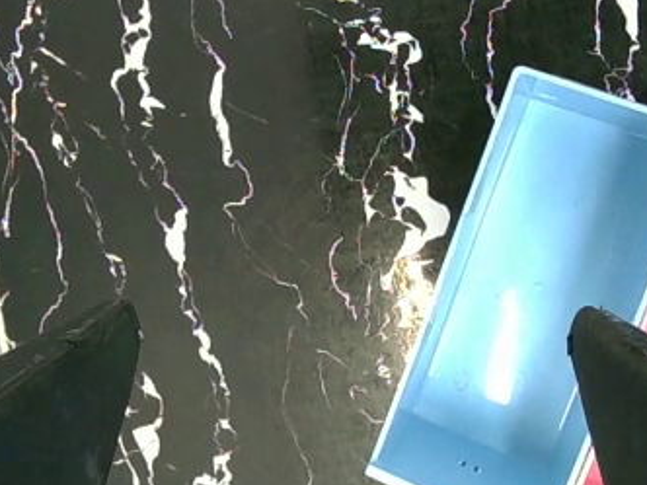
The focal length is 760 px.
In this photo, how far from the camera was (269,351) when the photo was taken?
38.8cm

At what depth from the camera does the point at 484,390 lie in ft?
1.170

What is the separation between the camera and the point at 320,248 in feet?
1.234

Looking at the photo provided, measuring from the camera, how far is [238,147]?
383 millimetres

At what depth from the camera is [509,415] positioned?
1.162 ft

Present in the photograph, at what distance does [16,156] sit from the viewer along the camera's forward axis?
41.8 centimetres

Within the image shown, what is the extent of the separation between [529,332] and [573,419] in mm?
44

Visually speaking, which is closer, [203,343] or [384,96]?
[384,96]

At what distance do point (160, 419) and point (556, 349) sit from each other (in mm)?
207

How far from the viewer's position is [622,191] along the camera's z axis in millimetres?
333

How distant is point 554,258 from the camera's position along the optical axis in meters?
0.344

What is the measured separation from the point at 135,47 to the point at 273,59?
76mm

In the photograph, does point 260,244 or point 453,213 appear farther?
point 260,244

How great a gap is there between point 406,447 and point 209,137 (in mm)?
179

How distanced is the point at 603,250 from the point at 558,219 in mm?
24

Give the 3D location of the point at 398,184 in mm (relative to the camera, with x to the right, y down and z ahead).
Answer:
(36, -28, 363)

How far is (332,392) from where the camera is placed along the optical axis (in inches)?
14.98

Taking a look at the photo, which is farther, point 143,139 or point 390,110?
point 143,139

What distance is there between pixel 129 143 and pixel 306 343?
0.456ft

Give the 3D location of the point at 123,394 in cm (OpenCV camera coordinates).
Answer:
(-3.7, 2.8, 14.4)

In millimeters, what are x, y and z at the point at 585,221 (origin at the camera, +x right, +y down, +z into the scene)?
(119, -10, 339)
